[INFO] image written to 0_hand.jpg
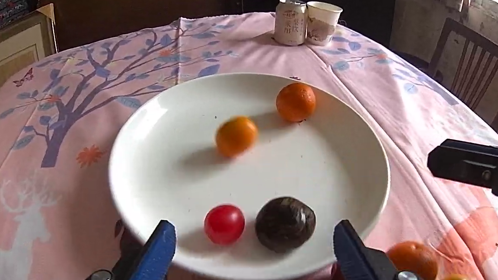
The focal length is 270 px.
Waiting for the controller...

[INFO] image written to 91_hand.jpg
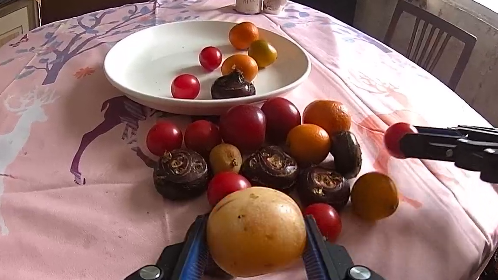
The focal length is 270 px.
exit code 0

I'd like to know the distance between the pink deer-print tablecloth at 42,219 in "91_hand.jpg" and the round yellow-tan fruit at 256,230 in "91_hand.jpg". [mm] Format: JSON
{"value_mm": 173}
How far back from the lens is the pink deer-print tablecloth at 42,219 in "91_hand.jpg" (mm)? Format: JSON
{"value_mm": 152}
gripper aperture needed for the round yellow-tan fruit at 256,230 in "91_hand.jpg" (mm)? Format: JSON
{"value_mm": 41}
